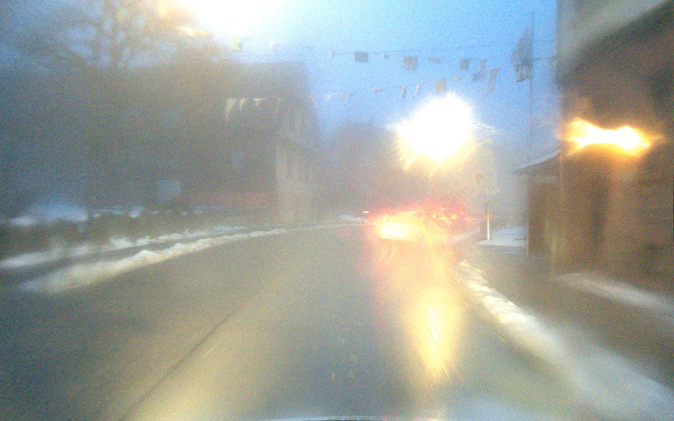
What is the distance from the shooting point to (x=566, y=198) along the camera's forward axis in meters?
14.5

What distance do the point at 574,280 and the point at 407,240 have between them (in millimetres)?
11052

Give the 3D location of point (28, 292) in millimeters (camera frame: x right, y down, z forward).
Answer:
(-4892, 1260, 8823)

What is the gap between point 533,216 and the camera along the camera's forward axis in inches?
699

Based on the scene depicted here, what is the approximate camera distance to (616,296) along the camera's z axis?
9.47 m

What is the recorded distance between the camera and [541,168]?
1575 centimetres

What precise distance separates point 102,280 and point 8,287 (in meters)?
1.62

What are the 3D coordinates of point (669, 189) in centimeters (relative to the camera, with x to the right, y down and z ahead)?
(566, -28, 979)

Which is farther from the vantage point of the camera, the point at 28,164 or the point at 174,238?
the point at 174,238

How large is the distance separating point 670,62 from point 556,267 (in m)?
4.93

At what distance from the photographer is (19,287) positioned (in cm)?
906

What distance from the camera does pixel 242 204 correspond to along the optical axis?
32.6m

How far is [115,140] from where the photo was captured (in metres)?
23.3

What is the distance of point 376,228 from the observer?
22.3 meters

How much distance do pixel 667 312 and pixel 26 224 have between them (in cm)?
1246

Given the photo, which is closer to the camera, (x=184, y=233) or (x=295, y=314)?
(x=295, y=314)

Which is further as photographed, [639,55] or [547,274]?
[547,274]

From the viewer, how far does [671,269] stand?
9530mm

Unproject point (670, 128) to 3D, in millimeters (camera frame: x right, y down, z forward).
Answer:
(5652, -1298, 9777)

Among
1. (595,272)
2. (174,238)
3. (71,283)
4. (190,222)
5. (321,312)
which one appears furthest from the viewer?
(190,222)

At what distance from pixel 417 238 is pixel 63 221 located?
12.8 meters

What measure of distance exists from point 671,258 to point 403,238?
42.0 ft

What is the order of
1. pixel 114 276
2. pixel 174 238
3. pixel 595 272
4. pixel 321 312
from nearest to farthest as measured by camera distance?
pixel 321 312
pixel 114 276
pixel 595 272
pixel 174 238
